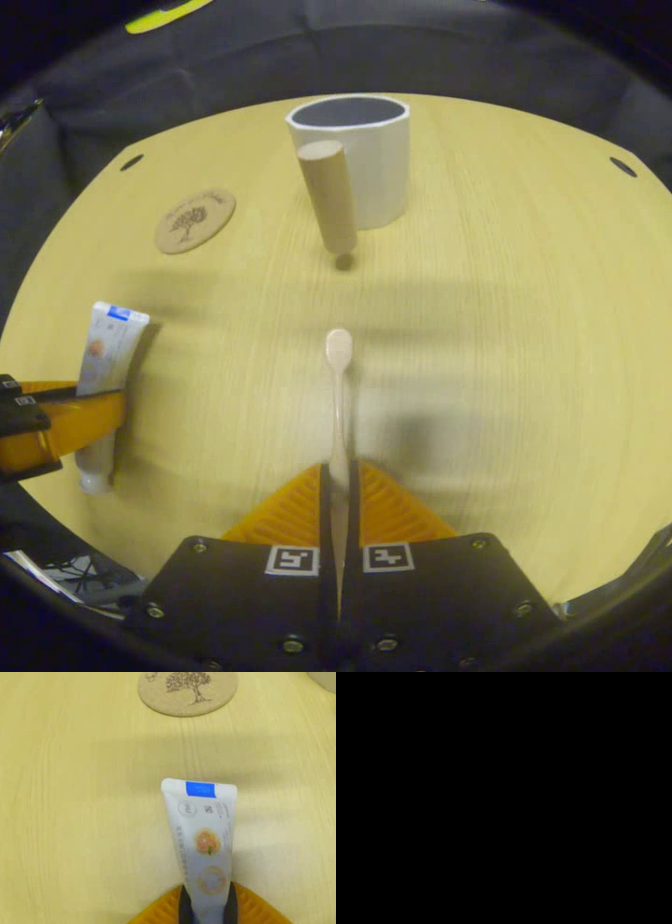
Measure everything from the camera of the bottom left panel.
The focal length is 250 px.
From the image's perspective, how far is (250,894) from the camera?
124mm

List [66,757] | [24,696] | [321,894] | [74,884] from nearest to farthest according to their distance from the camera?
[321,894] < [74,884] < [66,757] < [24,696]

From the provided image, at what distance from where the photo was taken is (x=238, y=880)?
0.16 meters

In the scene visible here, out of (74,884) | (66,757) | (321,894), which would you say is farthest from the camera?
(66,757)

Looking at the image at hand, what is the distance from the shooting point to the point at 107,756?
19.7 cm

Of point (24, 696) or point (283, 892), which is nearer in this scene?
point (283, 892)

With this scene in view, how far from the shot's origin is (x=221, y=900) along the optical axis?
0.368 ft

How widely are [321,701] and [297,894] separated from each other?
20.3cm

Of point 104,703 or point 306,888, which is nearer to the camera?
point 306,888

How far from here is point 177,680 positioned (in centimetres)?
20.9

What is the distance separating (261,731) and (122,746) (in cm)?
11.8

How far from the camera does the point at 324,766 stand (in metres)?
0.17

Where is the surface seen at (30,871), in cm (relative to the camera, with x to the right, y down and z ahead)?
(-12.2, 7.2, 17.9)

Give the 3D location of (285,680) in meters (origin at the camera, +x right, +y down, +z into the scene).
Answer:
(0.115, -0.138, 0.199)

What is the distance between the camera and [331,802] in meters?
0.16

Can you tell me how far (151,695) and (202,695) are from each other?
0.05m

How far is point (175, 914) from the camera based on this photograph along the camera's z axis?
0.11 meters

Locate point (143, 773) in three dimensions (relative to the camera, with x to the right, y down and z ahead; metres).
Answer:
(-0.019, -0.022, 0.188)

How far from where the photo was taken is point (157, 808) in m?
0.18

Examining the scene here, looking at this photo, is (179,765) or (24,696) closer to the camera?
(179,765)

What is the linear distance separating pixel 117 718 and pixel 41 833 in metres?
0.13
